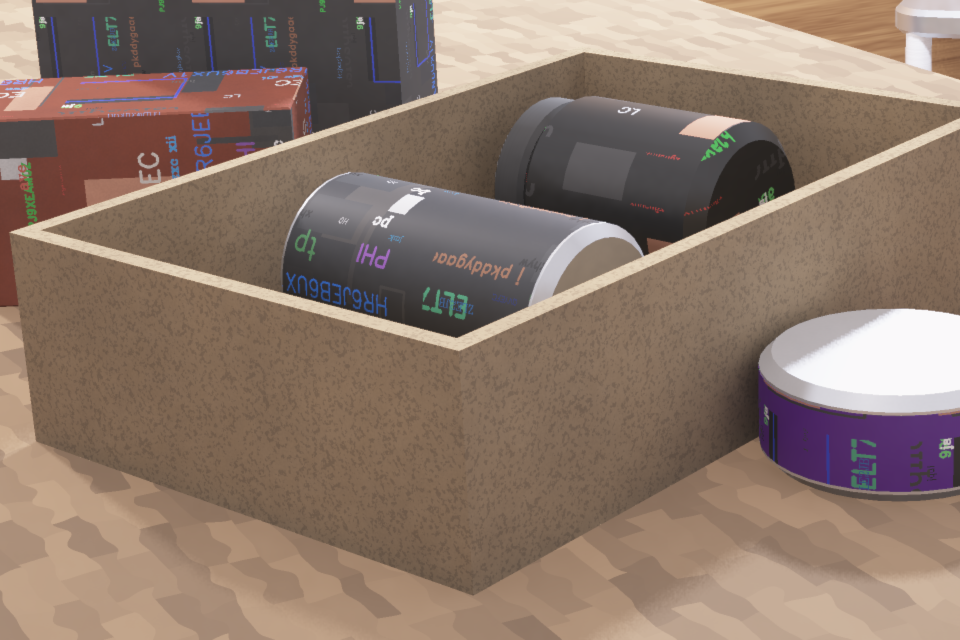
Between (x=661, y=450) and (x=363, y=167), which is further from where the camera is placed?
(x=363, y=167)

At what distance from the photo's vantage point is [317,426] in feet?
2.254

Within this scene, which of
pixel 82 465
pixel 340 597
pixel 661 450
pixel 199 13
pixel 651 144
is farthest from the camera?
pixel 199 13

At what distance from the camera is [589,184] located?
867 mm

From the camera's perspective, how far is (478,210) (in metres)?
0.781

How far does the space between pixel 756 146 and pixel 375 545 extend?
0.252 m

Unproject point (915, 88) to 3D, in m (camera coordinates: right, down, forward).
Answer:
(0.221, -0.117, 1.173)

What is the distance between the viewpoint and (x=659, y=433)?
0.717 m

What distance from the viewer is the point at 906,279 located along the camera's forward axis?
0.814 metres

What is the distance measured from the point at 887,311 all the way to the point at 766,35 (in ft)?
1.833

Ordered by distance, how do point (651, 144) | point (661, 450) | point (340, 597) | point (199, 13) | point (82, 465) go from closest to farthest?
point (340, 597) → point (661, 450) → point (82, 465) → point (651, 144) → point (199, 13)

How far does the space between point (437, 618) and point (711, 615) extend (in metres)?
0.077

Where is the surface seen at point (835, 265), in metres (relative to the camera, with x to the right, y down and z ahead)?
(0.119, -0.018, 0.777)

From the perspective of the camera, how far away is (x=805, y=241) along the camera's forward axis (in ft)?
2.493

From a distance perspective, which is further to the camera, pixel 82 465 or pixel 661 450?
pixel 82 465

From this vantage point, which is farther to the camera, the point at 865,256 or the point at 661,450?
the point at 865,256

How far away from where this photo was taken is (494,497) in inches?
26.03

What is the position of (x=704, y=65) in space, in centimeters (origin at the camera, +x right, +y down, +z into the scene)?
(9.0, -10.2, 93.0)

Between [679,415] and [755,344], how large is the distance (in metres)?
0.043

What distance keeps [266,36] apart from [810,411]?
14.49 inches

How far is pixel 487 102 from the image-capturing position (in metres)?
0.923

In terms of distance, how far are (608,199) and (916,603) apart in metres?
0.261

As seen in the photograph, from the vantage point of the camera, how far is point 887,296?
80.6 cm
